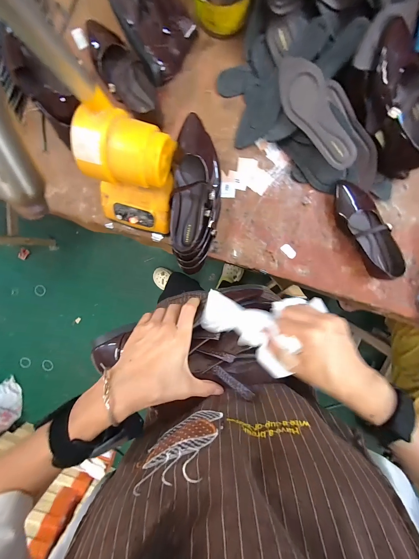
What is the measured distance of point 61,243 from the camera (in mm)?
1463

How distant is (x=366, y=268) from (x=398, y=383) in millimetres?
461

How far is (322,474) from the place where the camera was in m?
0.170

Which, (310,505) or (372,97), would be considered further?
(372,97)

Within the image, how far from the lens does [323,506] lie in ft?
0.502

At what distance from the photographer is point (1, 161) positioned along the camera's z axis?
0.776 ft

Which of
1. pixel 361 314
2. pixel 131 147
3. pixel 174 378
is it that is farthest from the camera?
pixel 361 314

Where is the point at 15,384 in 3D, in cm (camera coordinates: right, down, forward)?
(-125.1, 67.8, 148.0)

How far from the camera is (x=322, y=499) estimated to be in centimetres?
15.6

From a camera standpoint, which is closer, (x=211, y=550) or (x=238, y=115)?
(x=211, y=550)

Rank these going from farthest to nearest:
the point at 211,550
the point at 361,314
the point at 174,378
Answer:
the point at 361,314 → the point at 174,378 → the point at 211,550

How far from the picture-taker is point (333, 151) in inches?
19.10

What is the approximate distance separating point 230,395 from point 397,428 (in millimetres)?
175

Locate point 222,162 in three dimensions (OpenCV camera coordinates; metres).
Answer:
(0.033, -0.291, 0.570)

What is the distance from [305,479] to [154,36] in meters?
0.740

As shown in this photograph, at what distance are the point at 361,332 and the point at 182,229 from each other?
3.442 ft

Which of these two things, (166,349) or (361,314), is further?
(361,314)

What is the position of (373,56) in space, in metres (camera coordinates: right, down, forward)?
(0.307, -0.419, 0.431)

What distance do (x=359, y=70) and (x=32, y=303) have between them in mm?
1852

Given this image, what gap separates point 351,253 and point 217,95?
0.513 metres

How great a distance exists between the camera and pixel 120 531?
0.156m

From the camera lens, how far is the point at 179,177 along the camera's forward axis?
1.576 ft

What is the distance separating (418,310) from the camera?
1.992ft
